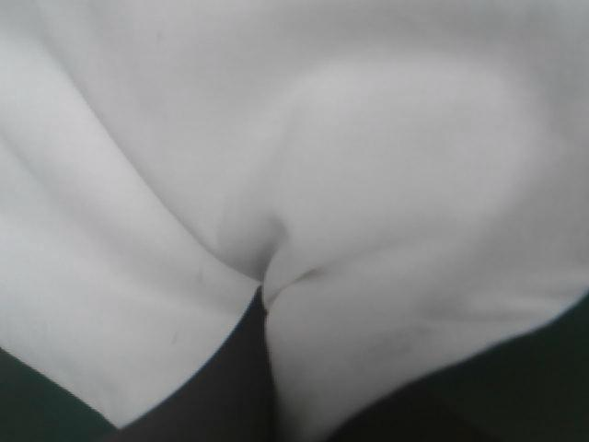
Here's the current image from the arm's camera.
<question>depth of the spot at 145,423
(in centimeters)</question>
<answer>I'd estimate 6.3 cm.</answer>
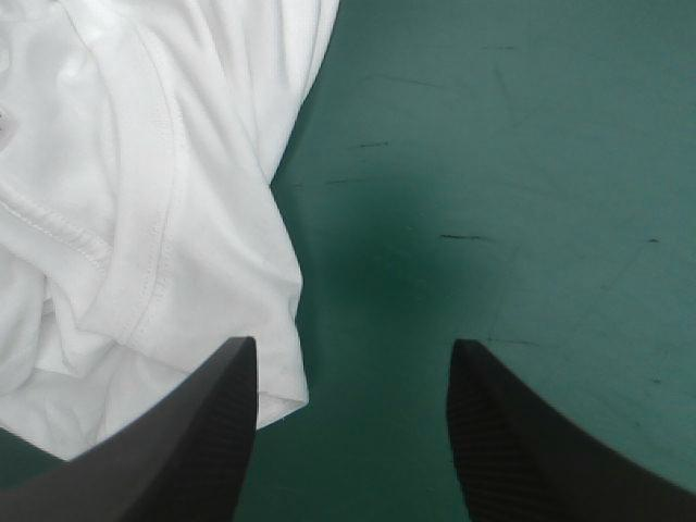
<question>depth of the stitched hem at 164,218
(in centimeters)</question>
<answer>I'd estimate 20.7 cm.</answer>
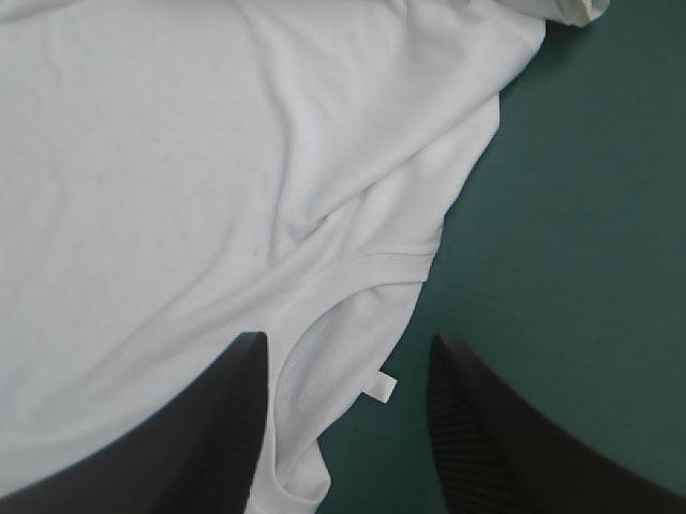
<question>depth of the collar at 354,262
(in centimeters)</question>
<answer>I'd estimate 32.9 cm.</answer>
